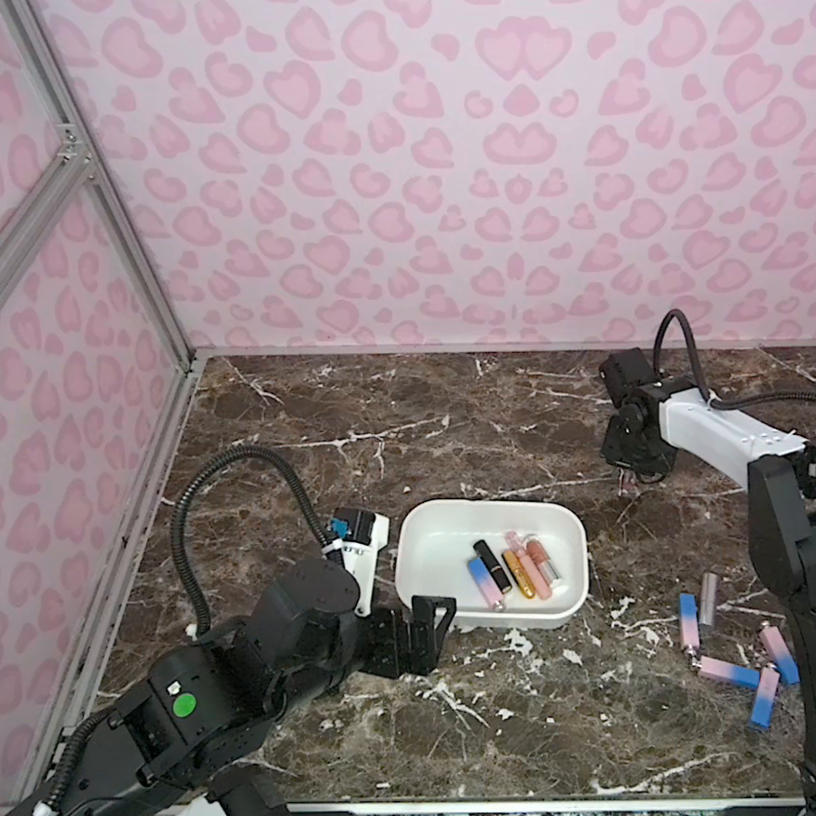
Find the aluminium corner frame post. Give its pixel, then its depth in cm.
(43, 49), 85.0 cm
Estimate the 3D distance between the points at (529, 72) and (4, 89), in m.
0.639
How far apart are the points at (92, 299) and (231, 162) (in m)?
0.288
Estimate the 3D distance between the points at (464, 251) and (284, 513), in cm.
49.8
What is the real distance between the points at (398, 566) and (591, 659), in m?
0.274
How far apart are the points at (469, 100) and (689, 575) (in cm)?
71.5
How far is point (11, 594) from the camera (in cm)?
84.5
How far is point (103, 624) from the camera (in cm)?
94.9
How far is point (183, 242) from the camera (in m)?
1.107
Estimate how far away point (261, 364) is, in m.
1.234
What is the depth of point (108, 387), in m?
1.068
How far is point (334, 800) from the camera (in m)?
0.794
